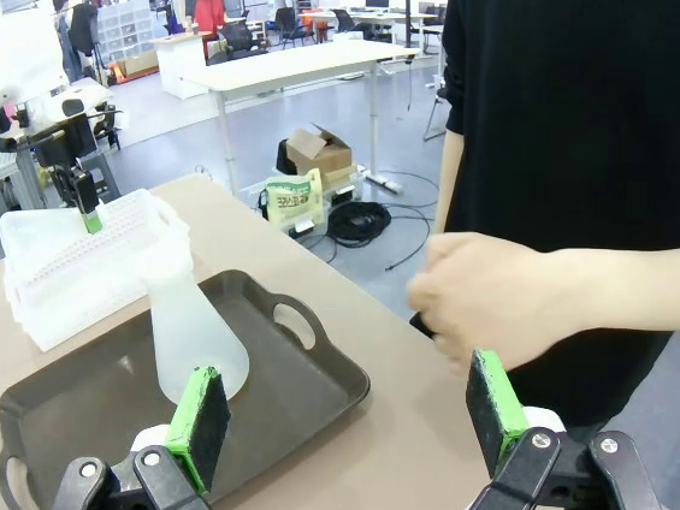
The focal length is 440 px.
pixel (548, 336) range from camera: 264 millimetres
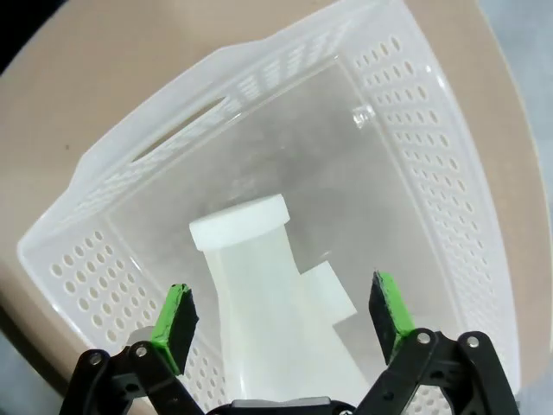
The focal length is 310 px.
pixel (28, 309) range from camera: 213 millimetres
